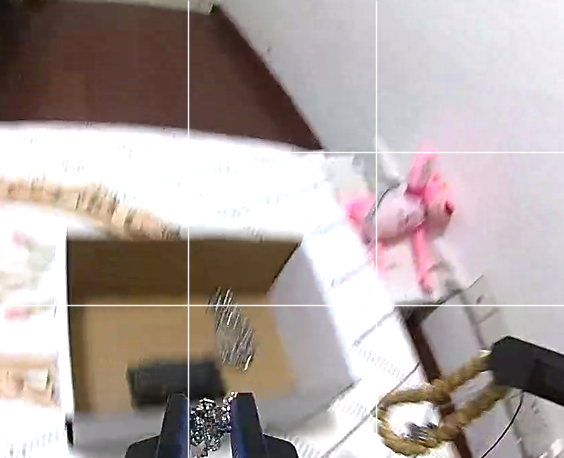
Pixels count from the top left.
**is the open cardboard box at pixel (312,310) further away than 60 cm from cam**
no

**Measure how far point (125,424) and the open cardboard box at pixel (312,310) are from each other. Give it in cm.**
Approximately 15.7 cm.

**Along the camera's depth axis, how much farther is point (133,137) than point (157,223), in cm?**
Just about 7.0 cm.

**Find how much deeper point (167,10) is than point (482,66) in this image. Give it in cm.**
I'd say 120.3 cm.

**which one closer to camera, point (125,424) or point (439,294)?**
Point (125,424), it seems.

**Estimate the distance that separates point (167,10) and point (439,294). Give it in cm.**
Roughly 197.5 cm.

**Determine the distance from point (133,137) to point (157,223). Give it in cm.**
They're about 13.0 cm apart.

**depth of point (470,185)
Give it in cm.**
I'd say 85.6 cm.

